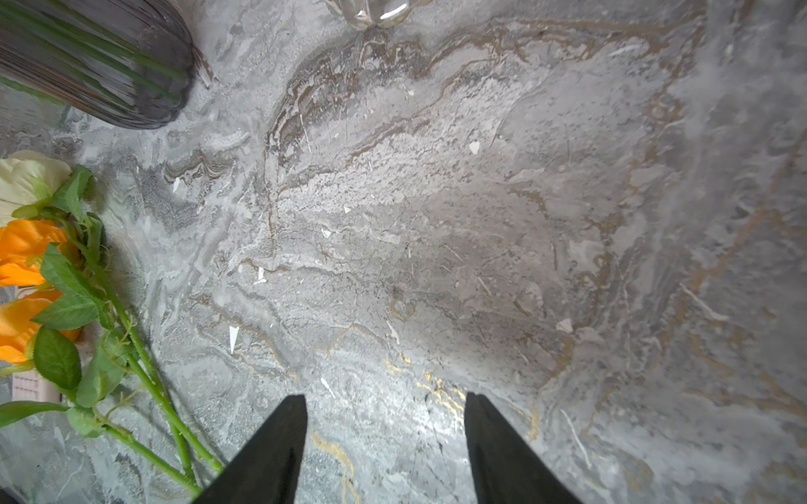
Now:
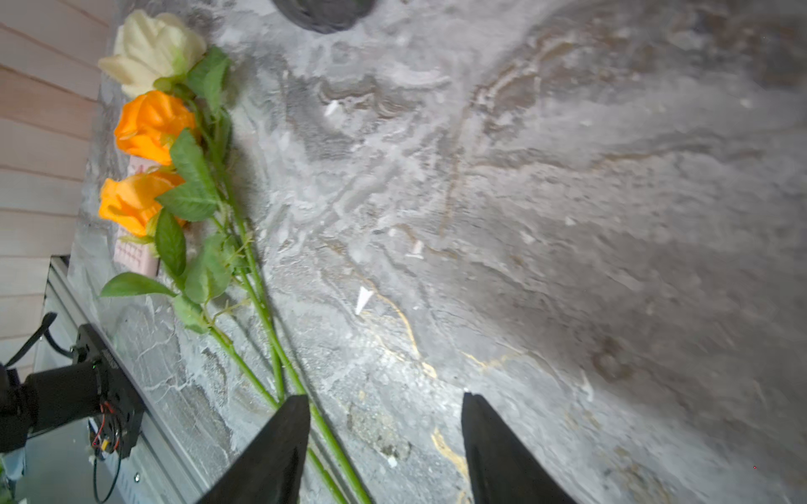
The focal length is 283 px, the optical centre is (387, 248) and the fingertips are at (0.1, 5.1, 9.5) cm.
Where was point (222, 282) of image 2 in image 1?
[116, 377]
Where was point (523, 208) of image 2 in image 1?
[317, 211]
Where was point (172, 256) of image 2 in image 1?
[59, 370]
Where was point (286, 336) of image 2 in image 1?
[182, 403]
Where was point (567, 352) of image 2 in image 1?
[374, 311]
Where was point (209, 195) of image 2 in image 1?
[85, 297]
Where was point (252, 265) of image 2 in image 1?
[140, 347]
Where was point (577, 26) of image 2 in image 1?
[313, 73]
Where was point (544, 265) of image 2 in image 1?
[341, 249]
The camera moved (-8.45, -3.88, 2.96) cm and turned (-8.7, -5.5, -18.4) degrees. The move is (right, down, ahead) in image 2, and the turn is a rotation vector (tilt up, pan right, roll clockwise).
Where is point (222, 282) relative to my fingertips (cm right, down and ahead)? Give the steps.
Same point in image 1: (116, 377)
Lens distortion: small
With the camera's turn undone = (116, 377) rotated by (8.7, 5.5, 18.4) degrees = (154, 245)
Disparity in x = 154 - 222 = -68 px
Pixels from centre = 154 - 387 = -233 px
Depth = (focal length * move right - pixels from centre * move ahead) / disparity = (283 * (-8.45) - (-233) * 2.96) / (-68) = (-2391.35 - (-689.68)) / (-68) = -1701.67 / (-68) = 25.0 cm
Right of the camera: about -14.6 cm
Down from the camera: about 2.8 cm
From the fingertips = (right, down, depth) - fingertips = (-14.6, 2.8, 25.0) - (0.1, 5.1, 9.5) = (-14.7, -2.3, 15.5) cm
If I closed now, would that point be between the fingertips? no
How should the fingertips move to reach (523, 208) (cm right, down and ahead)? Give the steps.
Same point in image 1: (317, 211)
Lens distortion: small
With the camera's turn undone = (317, 211) rotated by (8.7, 5.5, 18.4) degrees = (365, 151)
Disparity in x = 365 - 523 = -158 px
Pixels from centre = 365 - 387 = -22 px
Depth = (focal length * move right - pixels from centre * move ahead) / disparity = (283 * (-8.45) - (-22) * 2.96) / (-158) = (-2391.35 - (-65.12)) / (-158) = -2326.23 / (-158) = 14.7 cm
Right of the camera = (x - centre x) * depth / focal length = (523 - 387) * 14.7 / 283 = 7.1 cm
Down from the camera = (y - centre y) * depth / focal length = (208 - 248) * 14.7 / 283 = -2.1 cm
From the fingertips = (right, down, depth) - fingertips = (7.1, -2.1, 14.7) - (0.1, 5.1, 9.5) = (7.0, -7.2, 5.2) cm
If I closed now, would that point be between the fingertips? no
